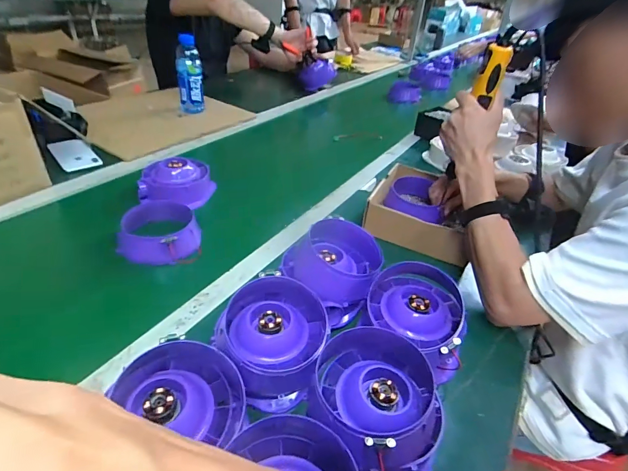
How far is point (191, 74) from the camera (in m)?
1.028
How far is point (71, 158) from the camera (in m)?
0.815
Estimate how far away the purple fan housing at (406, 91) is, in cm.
143.2
